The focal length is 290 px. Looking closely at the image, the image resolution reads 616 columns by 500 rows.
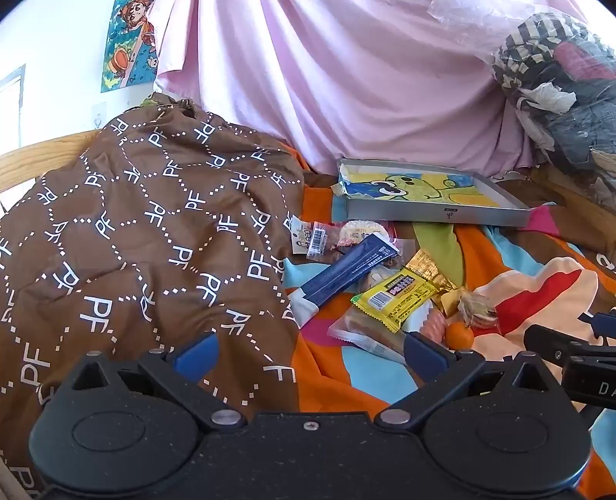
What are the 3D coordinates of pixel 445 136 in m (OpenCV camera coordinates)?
(0.322, -0.310, 0.591)

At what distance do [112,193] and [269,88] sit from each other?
15.55 inches

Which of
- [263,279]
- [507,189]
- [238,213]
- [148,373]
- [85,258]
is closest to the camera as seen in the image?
[148,373]

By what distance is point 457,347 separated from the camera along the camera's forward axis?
285 millimetres

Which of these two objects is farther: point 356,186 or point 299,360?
point 356,186

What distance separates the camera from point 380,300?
28.9cm

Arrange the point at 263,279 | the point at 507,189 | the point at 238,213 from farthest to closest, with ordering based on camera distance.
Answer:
the point at 507,189
the point at 238,213
the point at 263,279

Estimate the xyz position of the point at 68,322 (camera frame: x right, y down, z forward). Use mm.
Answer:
(-189, 45, 161)

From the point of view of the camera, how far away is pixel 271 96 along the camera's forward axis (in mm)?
533

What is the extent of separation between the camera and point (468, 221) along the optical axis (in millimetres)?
423

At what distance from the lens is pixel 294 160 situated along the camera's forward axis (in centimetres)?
47.2

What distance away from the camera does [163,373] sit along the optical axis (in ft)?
0.252

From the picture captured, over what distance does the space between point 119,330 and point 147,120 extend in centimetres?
36.4

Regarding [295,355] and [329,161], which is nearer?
[295,355]

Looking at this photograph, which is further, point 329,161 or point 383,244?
point 329,161

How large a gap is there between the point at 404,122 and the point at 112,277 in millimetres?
625

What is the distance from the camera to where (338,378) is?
9.75 inches

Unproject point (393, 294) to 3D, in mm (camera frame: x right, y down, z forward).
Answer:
(88, 32, 301)

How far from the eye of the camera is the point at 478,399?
6.1 cm

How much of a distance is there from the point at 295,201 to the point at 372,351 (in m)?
0.275

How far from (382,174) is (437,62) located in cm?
33.5

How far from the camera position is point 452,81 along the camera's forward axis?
0.545 metres

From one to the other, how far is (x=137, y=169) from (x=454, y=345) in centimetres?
46.3
